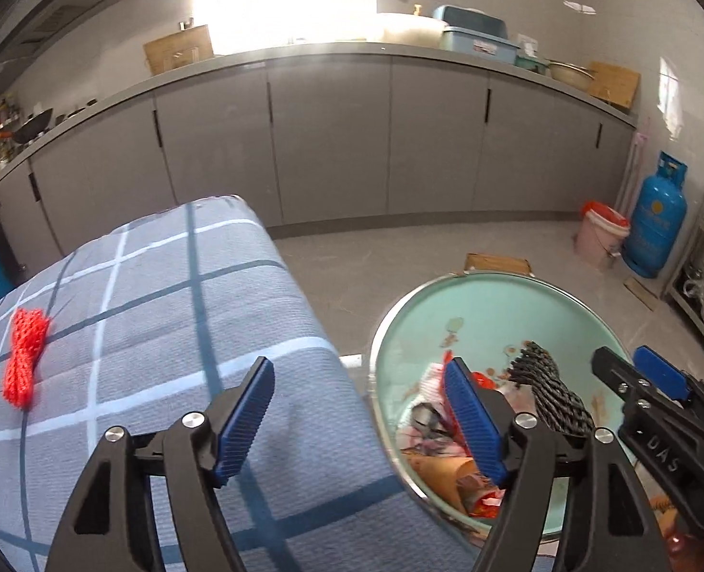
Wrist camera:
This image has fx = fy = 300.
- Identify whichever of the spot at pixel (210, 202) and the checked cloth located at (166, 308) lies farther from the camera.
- the spot at pixel (210, 202)
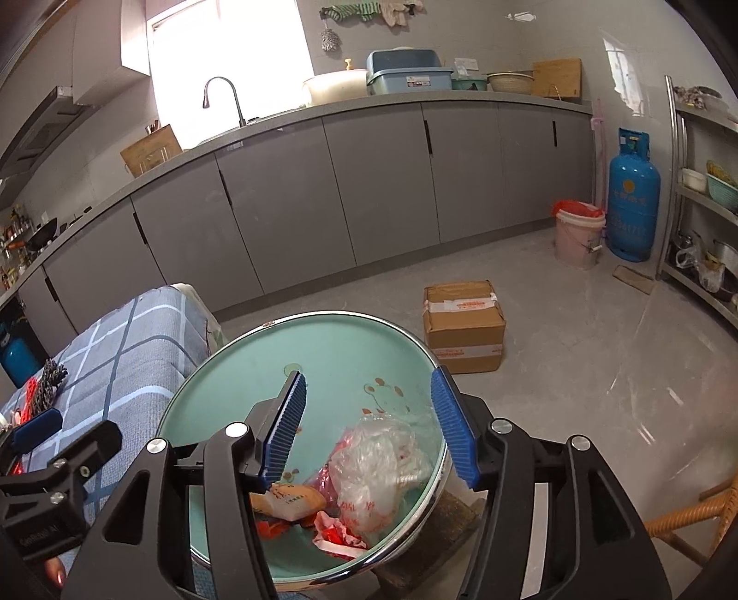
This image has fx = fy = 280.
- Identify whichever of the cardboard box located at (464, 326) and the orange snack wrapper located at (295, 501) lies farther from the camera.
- the cardboard box
